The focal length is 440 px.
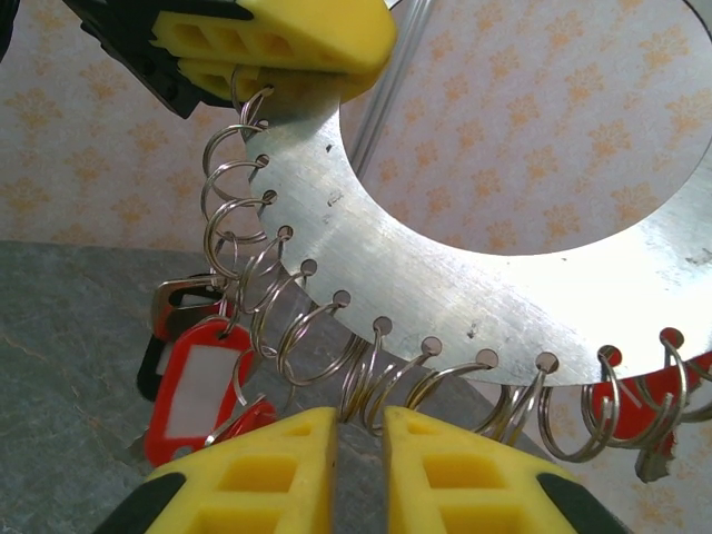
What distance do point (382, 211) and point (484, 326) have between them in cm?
3.5

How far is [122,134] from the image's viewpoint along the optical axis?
0.639 m

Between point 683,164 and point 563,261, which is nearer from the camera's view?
point 563,261

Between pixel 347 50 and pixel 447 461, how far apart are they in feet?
0.323

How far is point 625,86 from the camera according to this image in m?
0.582

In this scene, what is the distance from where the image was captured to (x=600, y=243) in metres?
0.089

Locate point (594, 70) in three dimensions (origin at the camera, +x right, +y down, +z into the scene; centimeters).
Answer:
(33.2, -27.3, 61.0)

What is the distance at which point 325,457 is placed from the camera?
7.0 centimetres

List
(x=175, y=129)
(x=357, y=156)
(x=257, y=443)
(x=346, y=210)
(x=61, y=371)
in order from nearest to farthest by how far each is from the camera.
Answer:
(x=257, y=443) → (x=346, y=210) → (x=61, y=371) → (x=175, y=129) → (x=357, y=156)

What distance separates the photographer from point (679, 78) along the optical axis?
1.775 feet

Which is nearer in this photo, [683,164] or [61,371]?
[61,371]

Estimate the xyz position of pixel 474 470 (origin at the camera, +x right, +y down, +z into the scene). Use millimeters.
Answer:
(19, 34, 71)

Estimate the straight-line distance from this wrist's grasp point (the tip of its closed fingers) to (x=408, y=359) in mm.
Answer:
18

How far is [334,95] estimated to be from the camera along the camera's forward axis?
11.7 cm

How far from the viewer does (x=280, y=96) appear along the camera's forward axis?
12.1 centimetres

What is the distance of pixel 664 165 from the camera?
1.790 feet

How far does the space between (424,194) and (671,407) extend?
0.750 metres

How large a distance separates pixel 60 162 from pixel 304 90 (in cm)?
64.5

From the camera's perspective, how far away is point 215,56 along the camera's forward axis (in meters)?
0.122

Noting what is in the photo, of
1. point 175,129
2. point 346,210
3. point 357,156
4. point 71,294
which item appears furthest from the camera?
point 357,156

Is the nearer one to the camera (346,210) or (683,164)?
(346,210)

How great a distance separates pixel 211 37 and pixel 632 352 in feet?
0.402

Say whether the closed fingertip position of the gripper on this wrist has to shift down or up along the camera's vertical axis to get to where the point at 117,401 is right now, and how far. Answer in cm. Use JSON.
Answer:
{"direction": "down", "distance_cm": 9.4}

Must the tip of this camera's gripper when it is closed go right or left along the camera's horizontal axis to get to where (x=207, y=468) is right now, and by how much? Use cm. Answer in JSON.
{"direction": "left", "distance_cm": 2.3}

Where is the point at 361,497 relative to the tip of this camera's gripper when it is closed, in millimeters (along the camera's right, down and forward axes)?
(0, 189, 319)

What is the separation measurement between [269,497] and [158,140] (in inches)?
28.37

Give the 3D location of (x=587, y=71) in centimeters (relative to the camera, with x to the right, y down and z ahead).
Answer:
(32.6, -27.5, 61.8)
